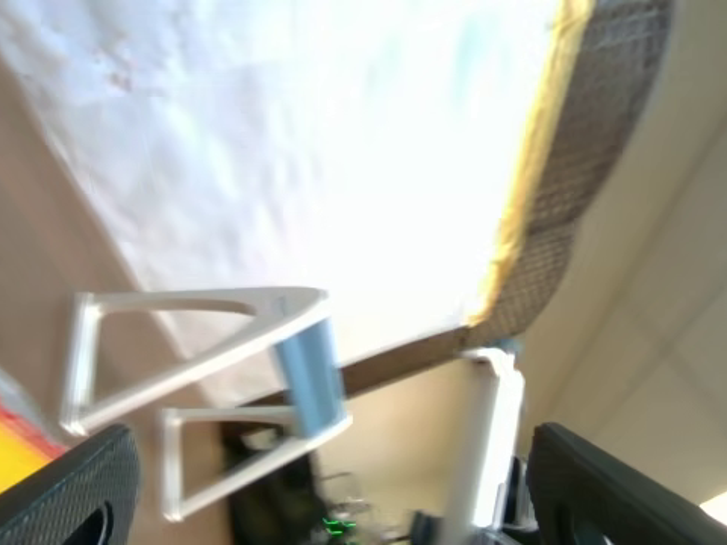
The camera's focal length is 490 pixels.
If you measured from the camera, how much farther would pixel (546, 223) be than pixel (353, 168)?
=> 9.1 inches
